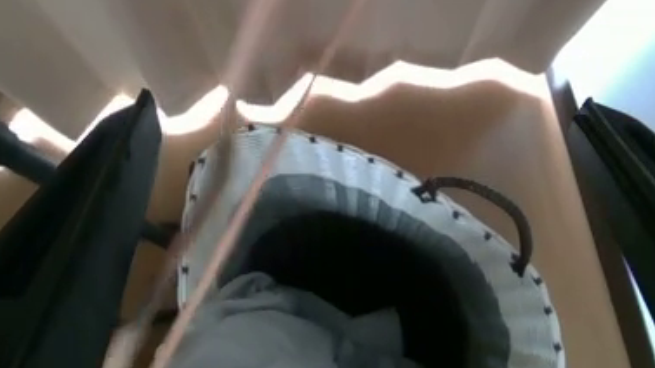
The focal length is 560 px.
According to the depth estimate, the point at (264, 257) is eighty-five centimetres from the camera.
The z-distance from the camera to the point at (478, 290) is seventy-two centimetres.
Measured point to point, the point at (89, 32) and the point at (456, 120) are sixty-nine centimetres apart.
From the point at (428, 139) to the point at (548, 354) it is fifty-eight centimetres.
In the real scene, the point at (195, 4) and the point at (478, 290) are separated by fifty-seven centimetres, point to point.
